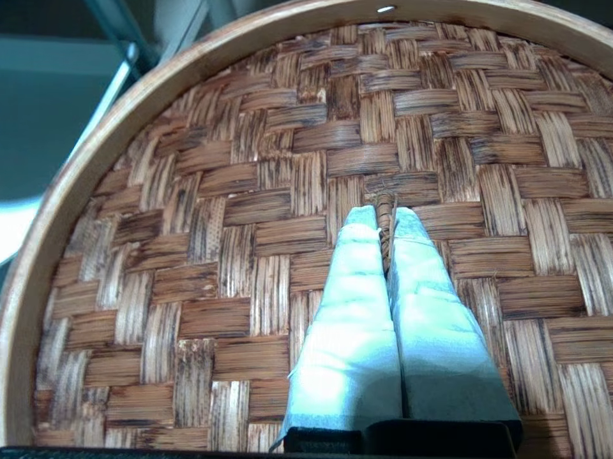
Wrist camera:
Input: Please tell me the depth of the surface at (494, 55) as seen from the camera. A rough figure will do. Reply in plain English.
Output: Roughly 18 centimetres.
Input: Find the depth of the surface at (588, 93). A rough figure will do. Reply in plain English.
Output: About 16 centimetres.
Input: From this vantage point, how far off is the surface at (594, 96)? A rough figure will do. Reply in plain English.
Output: Somewhere near 16 centimetres.
Input: Find the distance between the surface at (536, 97) and the camera. A rough figure will do. Reply in plain English.
Output: 16 centimetres.
Input: Camera-to-surface at (534, 235) range? A rough figure will do. Reply in plain English.
Output: 14 centimetres.
Input: What's the depth of the surface at (601, 102) in this frame? A rough figure will do. Reply in plain English.
Output: The camera is 16 centimetres from the surface at (601, 102).
Input: camera to the surface at (533, 233) distance pls
A rough figure will do. Reply in plain English.
Output: Close to 14 centimetres.
